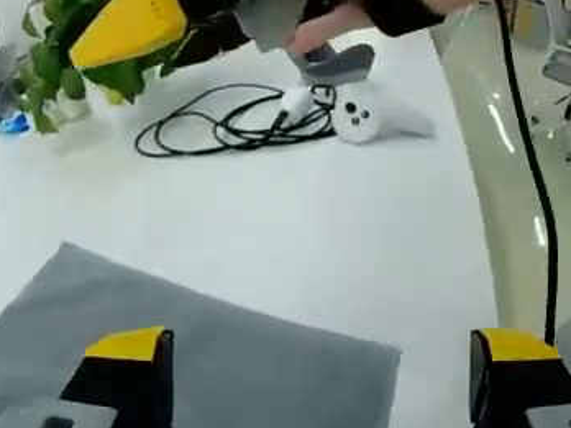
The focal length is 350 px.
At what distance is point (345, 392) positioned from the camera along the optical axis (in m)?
0.202

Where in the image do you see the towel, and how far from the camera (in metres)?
(250,392), 0.209 metres

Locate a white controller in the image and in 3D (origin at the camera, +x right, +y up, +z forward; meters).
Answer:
(373, 113), at (0.110, 0.127, 0.419)

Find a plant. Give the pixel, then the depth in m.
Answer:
(54, 59), 0.409 m

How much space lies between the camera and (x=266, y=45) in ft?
0.571

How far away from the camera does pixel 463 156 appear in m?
0.398

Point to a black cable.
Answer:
[225,122]

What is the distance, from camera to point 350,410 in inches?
7.55

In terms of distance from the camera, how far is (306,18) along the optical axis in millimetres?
166

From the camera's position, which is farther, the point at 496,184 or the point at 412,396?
the point at 496,184

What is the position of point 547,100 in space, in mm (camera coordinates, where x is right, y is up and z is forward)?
(2332, 977, 2353)

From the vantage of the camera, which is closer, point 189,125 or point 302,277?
point 302,277

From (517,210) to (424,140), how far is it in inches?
58.58

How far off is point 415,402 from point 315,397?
2.52 inches

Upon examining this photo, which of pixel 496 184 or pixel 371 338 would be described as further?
pixel 496 184

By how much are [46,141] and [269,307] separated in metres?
0.568

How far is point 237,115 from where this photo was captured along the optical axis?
52.8 centimetres

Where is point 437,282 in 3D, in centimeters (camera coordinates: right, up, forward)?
(12.1, -5.8, 26.0)

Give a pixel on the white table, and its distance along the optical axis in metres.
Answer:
[299,220], 0.336 metres

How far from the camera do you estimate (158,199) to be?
0.381 m

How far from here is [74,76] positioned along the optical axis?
419 mm

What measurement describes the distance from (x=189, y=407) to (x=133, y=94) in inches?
16.68
